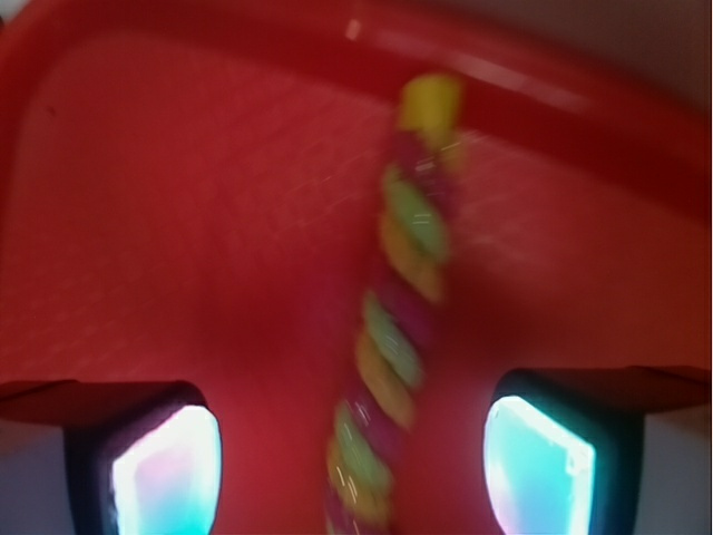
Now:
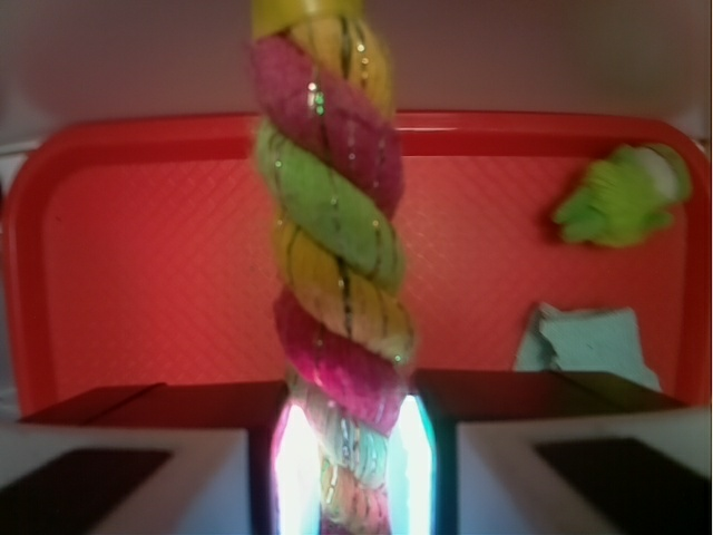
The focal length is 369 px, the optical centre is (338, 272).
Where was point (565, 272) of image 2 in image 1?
out of view
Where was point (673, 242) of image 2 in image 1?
out of view
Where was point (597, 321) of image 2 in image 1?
out of view
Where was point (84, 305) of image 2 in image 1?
[89, 252]
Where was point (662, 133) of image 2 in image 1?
out of view
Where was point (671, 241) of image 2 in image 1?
out of view
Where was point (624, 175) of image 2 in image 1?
out of view
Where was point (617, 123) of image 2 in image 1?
out of view
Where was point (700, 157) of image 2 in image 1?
out of view
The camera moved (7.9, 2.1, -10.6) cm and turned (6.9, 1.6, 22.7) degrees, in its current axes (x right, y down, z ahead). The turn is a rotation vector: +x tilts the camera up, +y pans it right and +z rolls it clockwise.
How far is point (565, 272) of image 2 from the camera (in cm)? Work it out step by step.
Same point in image 1: out of view, so can't triangulate
Depth ≈ 21.4 cm
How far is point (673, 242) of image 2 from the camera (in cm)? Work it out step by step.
Same point in image 1: out of view, so can't triangulate
Depth ≈ 21.1 cm
